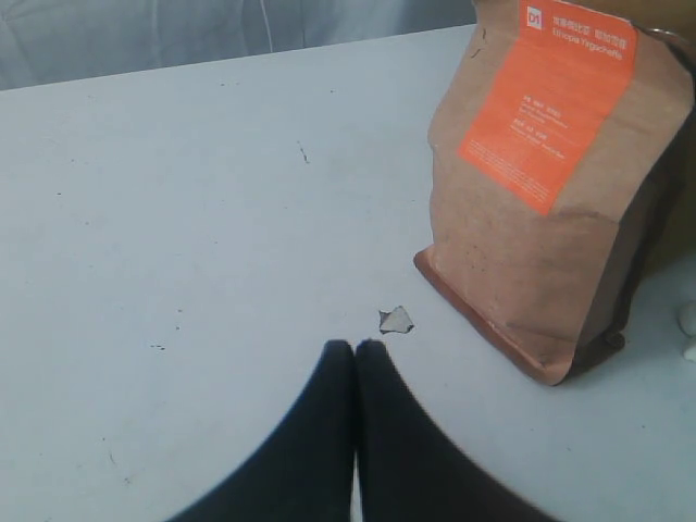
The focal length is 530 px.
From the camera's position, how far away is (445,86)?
58.4 cm

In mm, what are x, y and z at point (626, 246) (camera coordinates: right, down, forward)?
(118, 4, 228)

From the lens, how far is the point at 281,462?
0.234 feet

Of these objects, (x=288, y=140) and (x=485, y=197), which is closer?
(x=485, y=197)

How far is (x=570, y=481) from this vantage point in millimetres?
240

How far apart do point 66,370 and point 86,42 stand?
1.730 feet

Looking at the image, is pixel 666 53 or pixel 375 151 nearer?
pixel 666 53

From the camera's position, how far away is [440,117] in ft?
0.97

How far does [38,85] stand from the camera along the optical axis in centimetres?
70.7

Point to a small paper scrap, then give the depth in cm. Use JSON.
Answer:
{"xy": [397, 320], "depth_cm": 32.2}

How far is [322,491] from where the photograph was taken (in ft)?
0.21

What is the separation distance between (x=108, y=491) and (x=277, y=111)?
0.40m

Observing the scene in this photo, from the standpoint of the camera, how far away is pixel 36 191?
0.46 m

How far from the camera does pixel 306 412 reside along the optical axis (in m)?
0.09

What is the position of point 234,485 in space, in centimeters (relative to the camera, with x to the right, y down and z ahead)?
(-1.4, 3.0, 6.6)

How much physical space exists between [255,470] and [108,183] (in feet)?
1.46

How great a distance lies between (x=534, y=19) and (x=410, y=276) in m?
0.17

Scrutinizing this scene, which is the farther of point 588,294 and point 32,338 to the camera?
point 32,338
